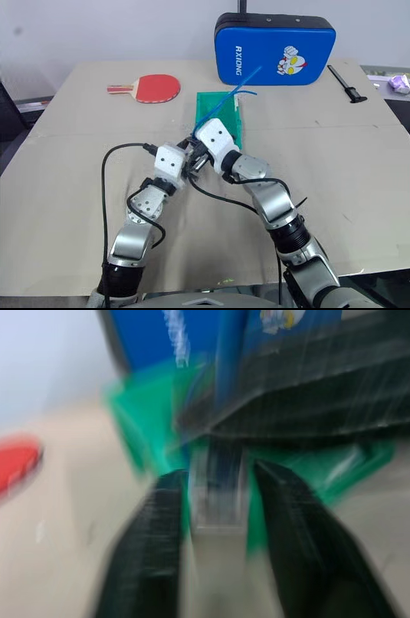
Let me know the depth of the white coupler at (214, 492). -> 0.088 m.
Depth check: which is nearer the camera, the spot at pixel (282, 505) or the spot at pixel (79, 527)? -> The spot at pixel (282, 505) is closest.
In this image, which is closer: the spot at pixel (156, 310) or the spot at pixel (358, 554)? -> The spot at pixel (358, 554) is nearer the lens.
